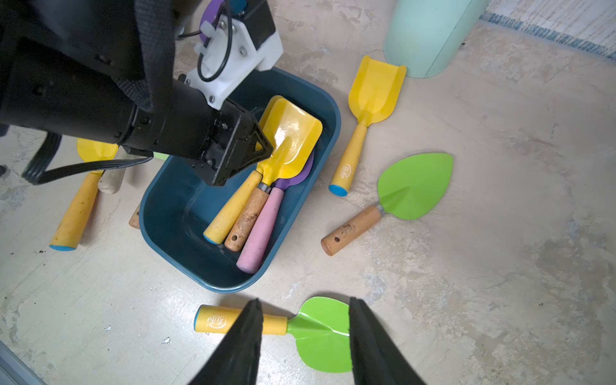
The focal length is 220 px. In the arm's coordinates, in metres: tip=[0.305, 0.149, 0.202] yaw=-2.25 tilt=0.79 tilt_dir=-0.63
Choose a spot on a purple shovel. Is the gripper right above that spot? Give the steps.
Purple shovel: at (263, 227)
Spot straight below the gripper: (311, 284)
Gap right in the image ~ -0.057 m
Gap up in the image ~ 0.061 m
Image right, in the arm's axes = (cos(yaw), sin(yaw)) = (cos(-2.25), sin(-2.25)) = (-0.628, -0.778)
Image up, in the arm's axes = (-sin(yaw), cos(yaw)) = (0.778, -0.628)
Move = gap right * image right + gap up * image up = -0.057 * (-0.628, -0.778) + 0.061 * (0.778, -0.628) = (0.083, 0.006) m
Target = tip + move = (0.305, 0.149) + (0.083, 0.006) = (0.388, 0.155) m
Length of the move = sqrt(0.083**2 + 0.006**2) = 0.083 m
Lined up (within 0.02 m)? 0.083 >= 0.02, so no
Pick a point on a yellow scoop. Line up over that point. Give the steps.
Yellow scoop: at (373, 90)
Spot straight below the gripper: (311, 284)
Gap right in the image ~ 0.096 m
Gap up in the image ~ 0.261 m
Image right, in the arm's axes = (cos(yaw), sin(yaw)) = (cos(-2.25), sin(-2.25)) = (-0.628, -0.778)
Image up, in the arm's axes = (-sin(yaw), cos(yaw)) = (0.778, -0.628)
Move = gap right * image right + gap up * image up = 0.096 * (-0.628, -0.778) + 0.261 * (0.778, -0.628) = (0.143, -0.239) m
Target = tip + move = (0.305, 0.149) + (0.143, -0.239) = (0.448, -0.090) m
Length of the move = sqrt(0.143**2 + (-0.239)**2) = 0.279 m
Lined up already (within 0.02 m)? 0.279 >= 0.02, so no
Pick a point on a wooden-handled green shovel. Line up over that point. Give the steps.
Wooden-handled green shovel: at (413, 186)
Spot straight below the gripper: (311, 284)
Gap right in the image ~ 0.138 m
Gap up in the image ~ 0.118 m
Image right, in the arm's axes = (cos(yaw), sin(yaw)) = (cos(-2.25), sin(-2.25)) = (-0.628, -0.778)
Image up, in the arm's axes = (-sin(yaw), cos(yaw)) = (0.778, -0.628)
Move = gap right * image right + gap up * image up = 0.138 * (-0.628, -0.778) + 0.118 * (0.778, -0.628) = (0.005, -0.181) m
Target = tip + move = (0.305, 0.149) + (0.005, -0.181) = (0.310, -0.032) m
Length of the move = sqrt(0.005**2 + (-0.181)**2) = 0.181 m
Lined up already (within 0.02 m)? 0.181 >= 0.02, so no
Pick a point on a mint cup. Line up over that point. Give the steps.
Mint cup: at (430, 36)
Spot straight below the gripper: (311, 284)
Gap right in the image ~ 0.163 m
Gap up in the image ~ 0.297 m
Image right, in the arm's axes = (cos(yaw), sin(yaw)) = (cos(-2.25), sin(-2.25)) = (-0.628, -0.778)
Image up, in the arm's axes = (-sin(yaw), cos(yaw)) = (0.778, -0.628)
Move = gap right * image right + gap up * image up = 0.163 * (-0.628, -0.778) + 0.297 * (0.778, -0.628) = (0.129, -0.313) m
Target = tip + move = (0.305, 0.149) + (0.129, -0.313) = (0.434, -0.164) m
Length of the move = sqrt(0.129**2 + (-0.313)**2) = 0.339 m
Lined up already (within 0.02 m)? 0.339 >= 0.02, so no
